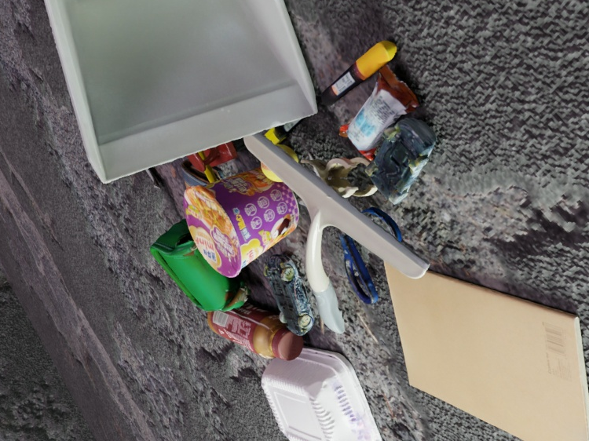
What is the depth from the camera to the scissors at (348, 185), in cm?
73.9
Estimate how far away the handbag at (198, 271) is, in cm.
98.1
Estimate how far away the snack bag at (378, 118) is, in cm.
62.7
